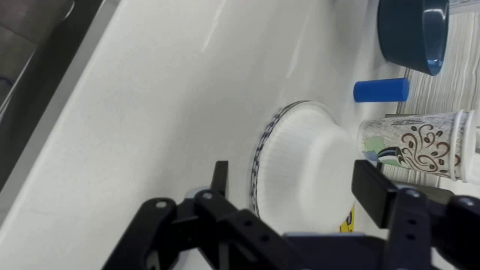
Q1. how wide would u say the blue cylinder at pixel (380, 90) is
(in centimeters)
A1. Around 2.9cm, I'd say.

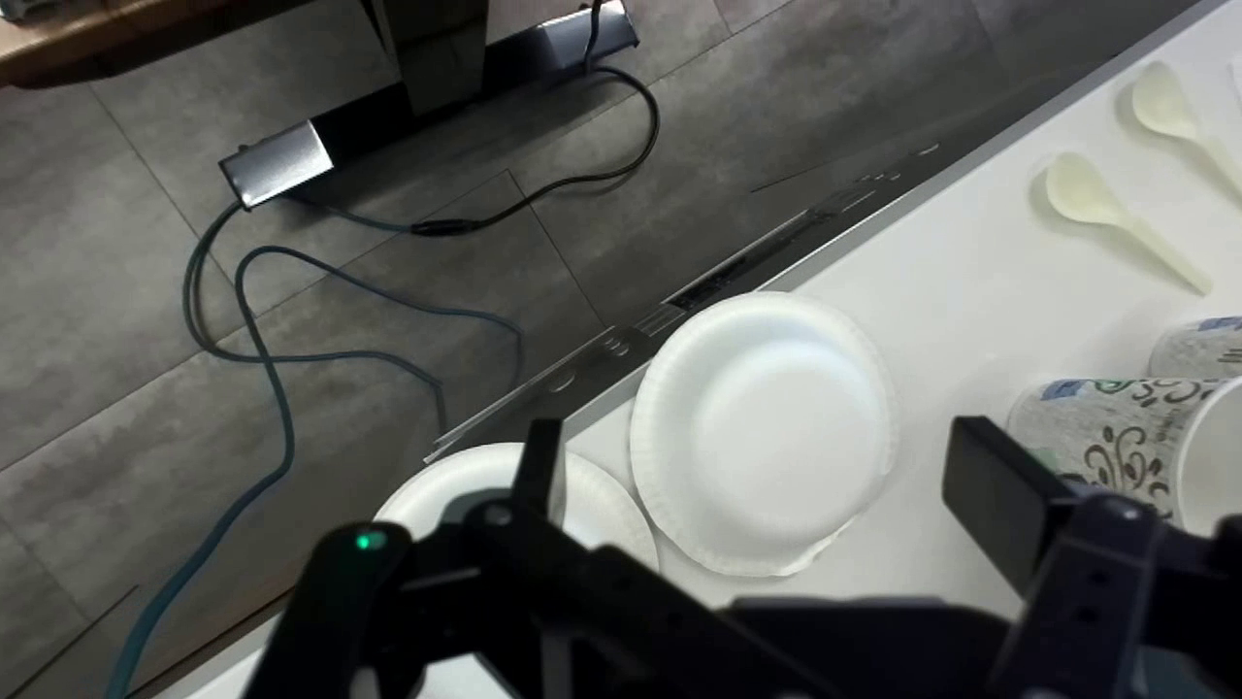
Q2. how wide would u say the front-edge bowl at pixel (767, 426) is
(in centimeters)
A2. Around 14.7cm, I'd say.

